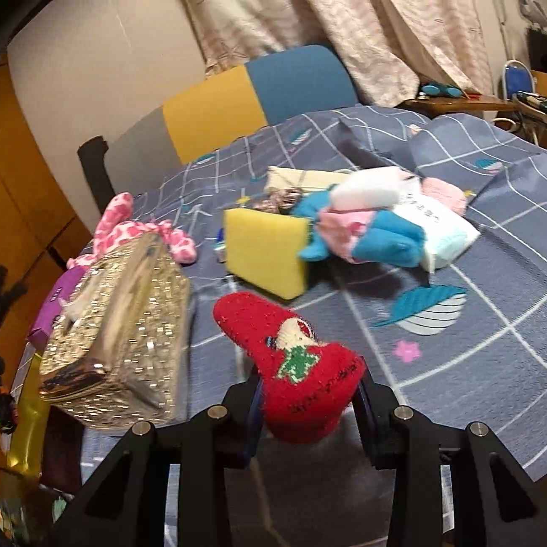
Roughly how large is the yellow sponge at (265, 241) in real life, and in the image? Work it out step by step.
Actual size ≈ 7.1 cm
Endpoints: (262, 288), (267, 213)
Apparent size = √((267 - 262)² + (288 - 213)²) = 75 px
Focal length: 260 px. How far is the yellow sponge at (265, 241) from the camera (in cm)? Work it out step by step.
Depth = focal length × actual size / apparent size = 260 × 7.1 / 75 = 24.6 cm
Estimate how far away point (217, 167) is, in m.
0.691
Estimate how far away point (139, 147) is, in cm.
79.4
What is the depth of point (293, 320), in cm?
11.5
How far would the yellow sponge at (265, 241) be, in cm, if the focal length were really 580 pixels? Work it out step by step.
Depth = focal length × actual size / apparent size = 580 × 7.1 / 75 = 54.9 cm
